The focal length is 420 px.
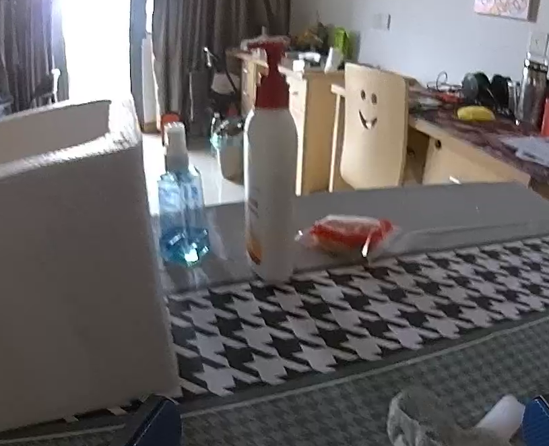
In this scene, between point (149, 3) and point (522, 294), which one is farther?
point (149, 3)

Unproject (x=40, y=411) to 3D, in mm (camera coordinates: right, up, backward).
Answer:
(-158, -112, -217)

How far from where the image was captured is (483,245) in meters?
0.422

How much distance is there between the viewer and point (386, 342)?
0.291 metres

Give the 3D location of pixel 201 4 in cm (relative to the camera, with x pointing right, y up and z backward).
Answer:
(-70.5, 189.8, -322.6)

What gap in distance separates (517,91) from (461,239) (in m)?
0.980

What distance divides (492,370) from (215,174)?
100.36 inches

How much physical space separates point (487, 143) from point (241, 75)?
249.4 centimetres

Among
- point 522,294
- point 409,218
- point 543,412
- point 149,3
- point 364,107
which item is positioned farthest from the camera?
point 149,3

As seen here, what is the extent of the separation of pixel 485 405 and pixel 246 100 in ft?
9.187

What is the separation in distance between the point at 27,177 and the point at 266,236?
0.208 metres

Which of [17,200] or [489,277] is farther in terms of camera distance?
[489,277]

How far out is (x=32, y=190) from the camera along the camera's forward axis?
167 millimetres

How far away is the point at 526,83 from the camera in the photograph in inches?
40.87

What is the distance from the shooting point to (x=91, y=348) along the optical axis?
0.215 meters

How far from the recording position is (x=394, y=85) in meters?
1.038

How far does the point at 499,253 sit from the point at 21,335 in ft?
1.451

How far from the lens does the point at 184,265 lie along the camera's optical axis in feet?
1.265

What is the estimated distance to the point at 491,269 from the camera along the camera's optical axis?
378 mm

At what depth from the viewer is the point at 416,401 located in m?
0.201

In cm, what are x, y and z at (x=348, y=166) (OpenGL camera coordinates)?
(25.2, 19.7, -141.7)

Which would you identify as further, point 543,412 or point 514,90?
point 514,90

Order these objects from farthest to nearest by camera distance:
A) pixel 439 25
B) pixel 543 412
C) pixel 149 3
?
pixel 149 3 > pixel 439 25 > pixel 543 412
